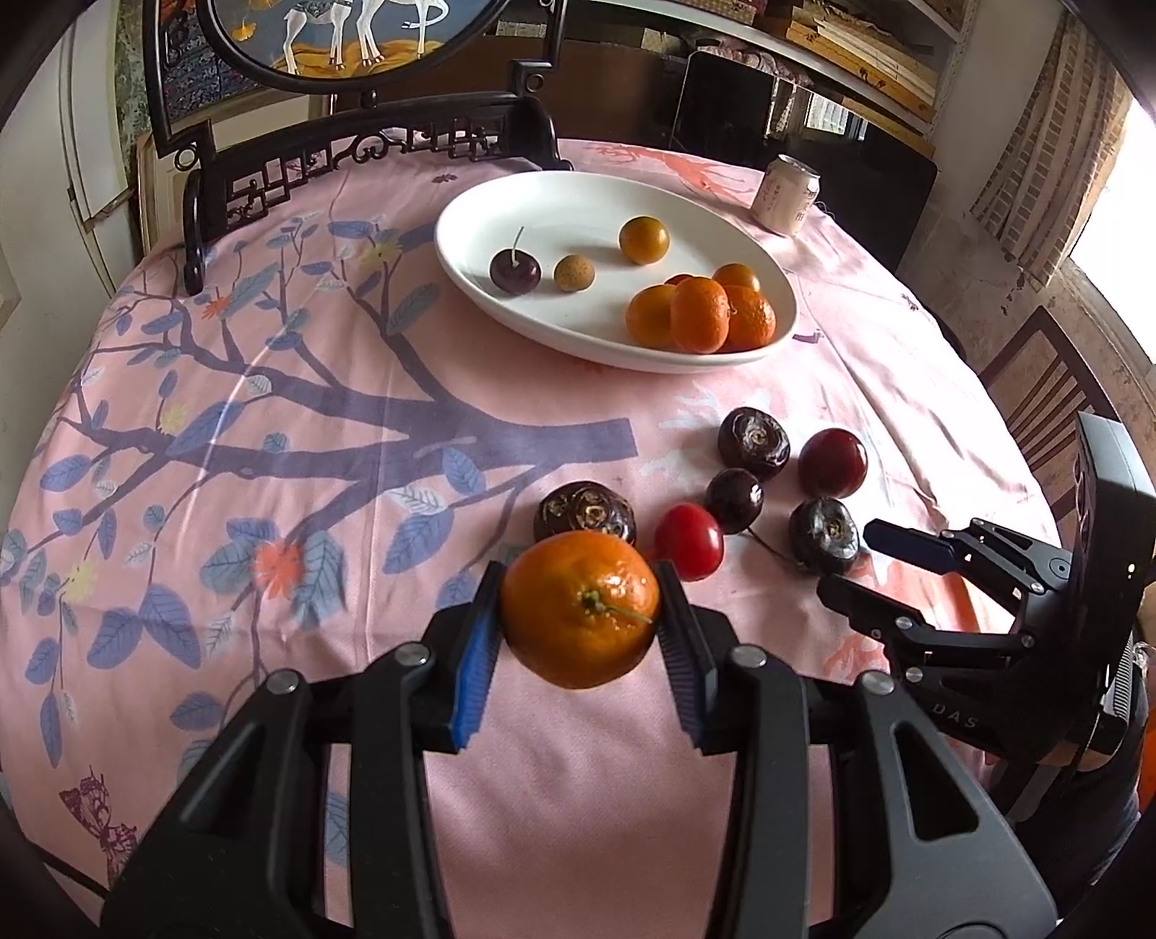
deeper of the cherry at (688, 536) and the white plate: white plate
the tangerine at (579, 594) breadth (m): 0.037
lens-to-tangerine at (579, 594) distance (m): 0.093
